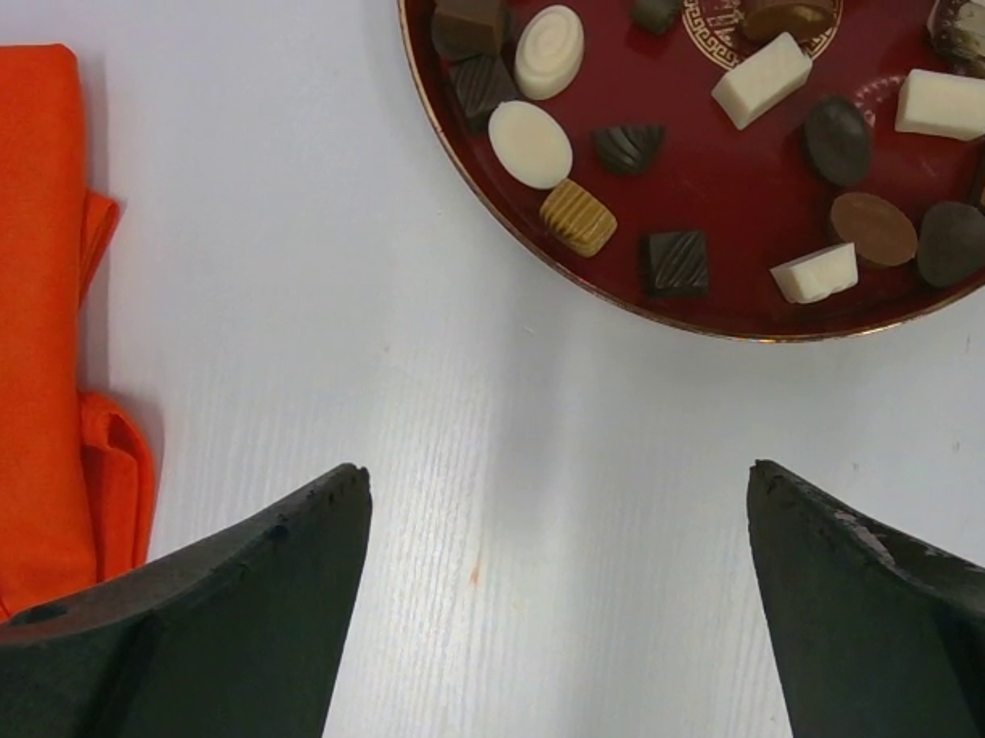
If the robot picked up the red plate at pixel (732,186) and carried it over to the orange cloth at pixel (10,458), would it move up or down in the image? down
As pictured, is the orange cloth at pixel (10,458) to the left or the right of the gripper fingers? left
If I jog the gripper right, will it be heading toward the red plate at pixel (732,186)? Write 1 for yes and 0 for no. 1
